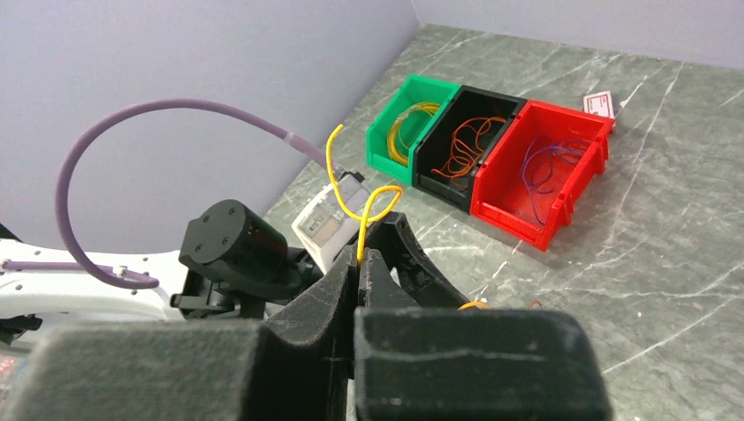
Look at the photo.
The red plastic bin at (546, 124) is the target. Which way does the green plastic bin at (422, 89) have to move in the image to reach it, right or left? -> Right.
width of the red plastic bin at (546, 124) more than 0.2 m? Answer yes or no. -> No.
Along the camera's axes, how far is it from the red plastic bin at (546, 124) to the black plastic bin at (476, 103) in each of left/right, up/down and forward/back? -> Left: 0.081 m; up: 0.052 m; forward: 0.076 m.
